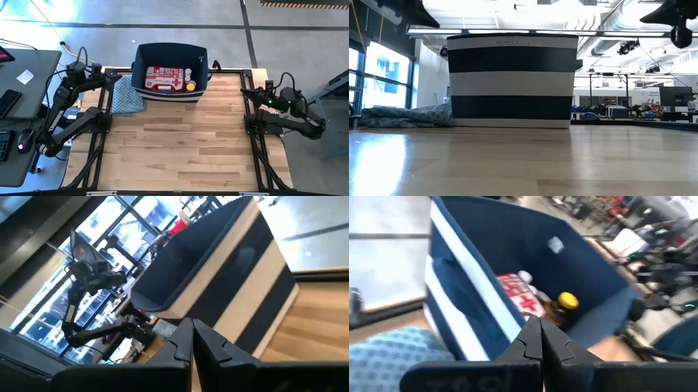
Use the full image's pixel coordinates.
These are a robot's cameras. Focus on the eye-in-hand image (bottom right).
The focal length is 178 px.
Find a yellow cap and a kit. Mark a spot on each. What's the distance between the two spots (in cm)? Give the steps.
Yellow cap: pixel (568, 299), depth ≈ 46.7 cm
Kit: pixel (519, 293), depth ≈ 46.3 cm
Difference across the image ≈ 13.2 cm
Depth difference = 46.7 − 46.3 = 0.4 cm
Distance = √(difference across the image² + depth difference²) = √(13.2² + 0.4²) = 13.2 cm
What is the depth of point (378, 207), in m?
1.724
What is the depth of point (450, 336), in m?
0.315
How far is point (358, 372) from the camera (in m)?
0.228
